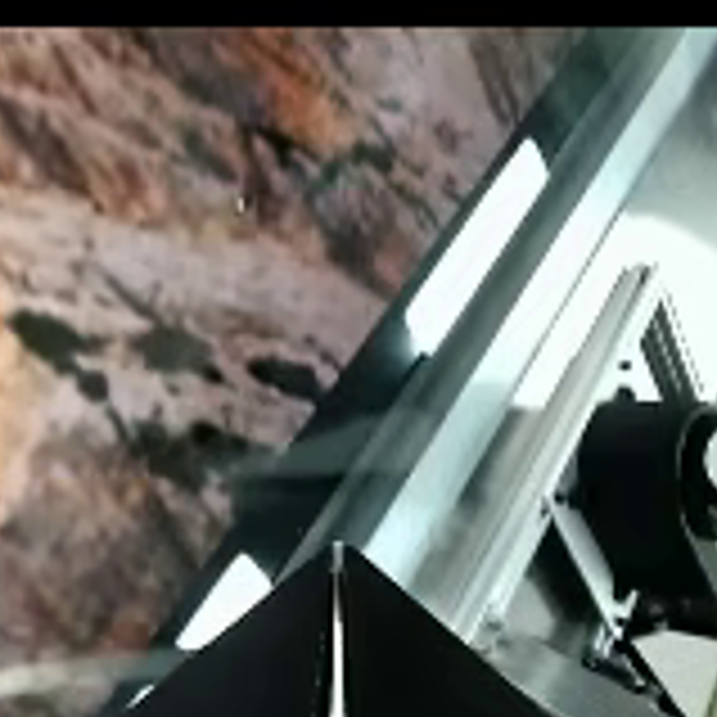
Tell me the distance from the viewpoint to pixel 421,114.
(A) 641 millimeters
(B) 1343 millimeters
(A) 641 millimeters
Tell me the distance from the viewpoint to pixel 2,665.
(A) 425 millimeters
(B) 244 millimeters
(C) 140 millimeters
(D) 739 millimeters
(A) 425 millimeters
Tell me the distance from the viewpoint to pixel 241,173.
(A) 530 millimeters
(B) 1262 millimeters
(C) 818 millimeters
(A) 530 millimeters
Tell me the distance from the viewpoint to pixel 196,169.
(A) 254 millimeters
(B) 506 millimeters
(B) 506 millimeters
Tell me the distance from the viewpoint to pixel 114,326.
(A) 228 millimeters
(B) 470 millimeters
(B) 470 millimeters
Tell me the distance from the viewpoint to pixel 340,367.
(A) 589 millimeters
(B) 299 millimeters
(A) 589 millimeters
